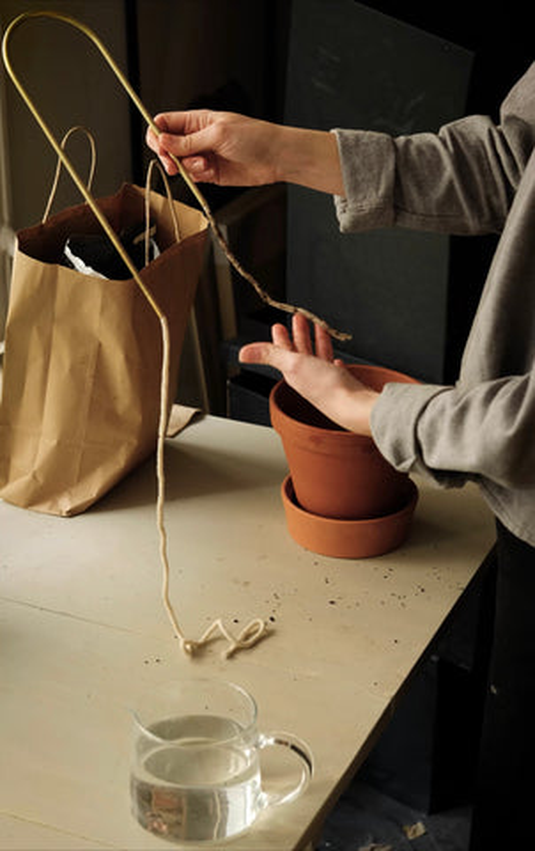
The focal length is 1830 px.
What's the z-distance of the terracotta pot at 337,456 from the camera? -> 1.85 m
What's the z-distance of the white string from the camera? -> 1.72 m
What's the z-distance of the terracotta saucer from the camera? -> 1.87 m
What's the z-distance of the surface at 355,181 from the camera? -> 1.85 m
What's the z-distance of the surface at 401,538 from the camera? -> 1.90 m
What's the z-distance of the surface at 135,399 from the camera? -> 1.94 m
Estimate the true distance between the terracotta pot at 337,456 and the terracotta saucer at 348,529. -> 0.08 m
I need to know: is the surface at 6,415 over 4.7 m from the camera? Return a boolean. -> false
